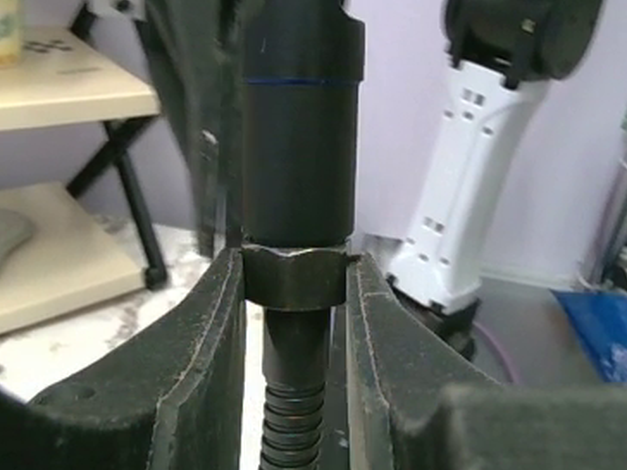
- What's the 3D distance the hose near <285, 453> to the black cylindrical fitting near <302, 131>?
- 7 centimeters
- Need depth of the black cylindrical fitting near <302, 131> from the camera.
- 13 centimeters
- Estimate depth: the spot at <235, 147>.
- 16 centimeters
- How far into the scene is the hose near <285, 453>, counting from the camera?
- 15 centimeters
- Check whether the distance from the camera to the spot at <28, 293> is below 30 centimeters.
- no
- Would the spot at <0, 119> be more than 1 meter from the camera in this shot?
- no
